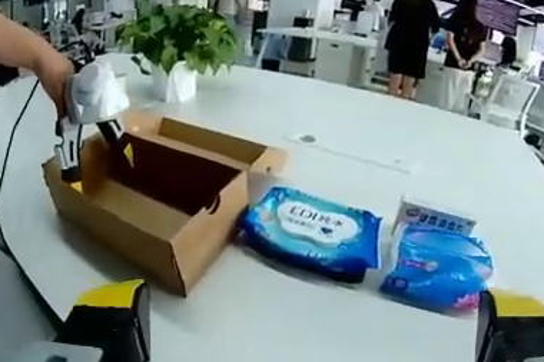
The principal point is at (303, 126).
> so where's the potted plant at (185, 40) relative to the camera? x, y, z please, in cm, axes x right, y down, z forward.
(-35.6, -30.1, 75.3)
> quick one: x, y, z of the blue soft pack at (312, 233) from the camera in cm? axes x right, y down, z forward.
(0.0, 10.7, 37.0)
